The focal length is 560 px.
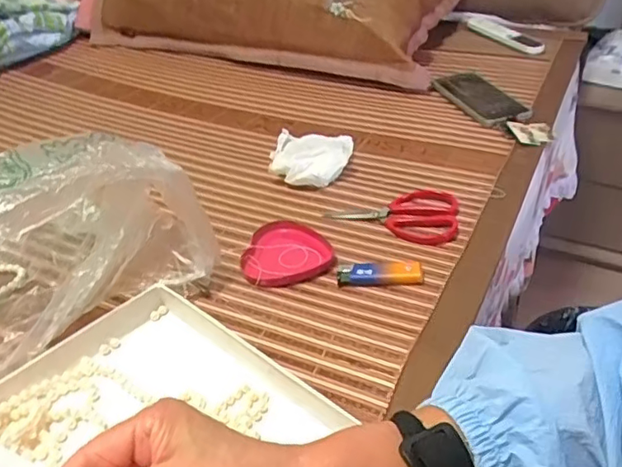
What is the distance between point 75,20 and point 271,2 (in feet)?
1.43

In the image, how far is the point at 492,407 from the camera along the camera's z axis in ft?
1.01

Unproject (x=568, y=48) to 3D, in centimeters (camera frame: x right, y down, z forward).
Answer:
(44.6, -32.0, 96.6)

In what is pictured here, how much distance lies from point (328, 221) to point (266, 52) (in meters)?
0.51

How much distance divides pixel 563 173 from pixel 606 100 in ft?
0.54

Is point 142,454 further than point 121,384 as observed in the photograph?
No

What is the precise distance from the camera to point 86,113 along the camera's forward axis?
2.989 ft

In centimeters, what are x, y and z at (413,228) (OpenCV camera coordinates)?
(11.0, -0.5, 59.8)

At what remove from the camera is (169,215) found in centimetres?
51.6

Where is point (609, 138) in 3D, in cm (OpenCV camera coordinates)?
(56.6, -18.1, 106.0)

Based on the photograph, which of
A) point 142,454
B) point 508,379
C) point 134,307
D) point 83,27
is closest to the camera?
point 142,454

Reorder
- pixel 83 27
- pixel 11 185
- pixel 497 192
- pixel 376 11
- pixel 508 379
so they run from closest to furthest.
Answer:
pixel 508 379, pixel 11 185, pixel 497 192, pixel 376 11, pixel 83 27

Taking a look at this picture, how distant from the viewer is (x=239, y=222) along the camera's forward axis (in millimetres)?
639

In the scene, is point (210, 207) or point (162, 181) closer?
point (162, 181)

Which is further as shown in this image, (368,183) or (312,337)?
(368,183)

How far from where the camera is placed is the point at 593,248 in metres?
1.20

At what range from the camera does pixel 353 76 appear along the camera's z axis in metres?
0.93

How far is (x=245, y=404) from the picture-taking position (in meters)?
0.42

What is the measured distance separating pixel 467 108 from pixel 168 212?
19.66 inches

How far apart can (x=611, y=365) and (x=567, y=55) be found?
785mm

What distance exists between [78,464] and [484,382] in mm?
220

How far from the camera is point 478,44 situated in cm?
103.3

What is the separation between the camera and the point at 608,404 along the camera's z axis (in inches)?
12.14
